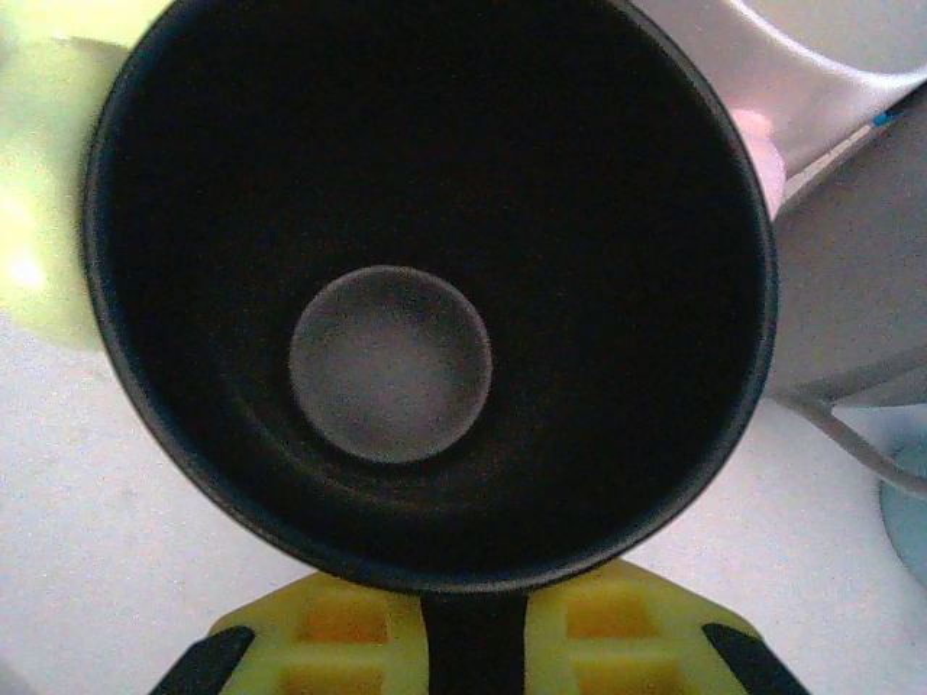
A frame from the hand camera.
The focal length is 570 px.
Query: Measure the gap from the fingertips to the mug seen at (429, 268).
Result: 8.4 cm.
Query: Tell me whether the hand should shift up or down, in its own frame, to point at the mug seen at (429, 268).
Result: Up.
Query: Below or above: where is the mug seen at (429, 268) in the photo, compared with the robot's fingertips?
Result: Above.
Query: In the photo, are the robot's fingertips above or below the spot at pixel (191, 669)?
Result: Above.
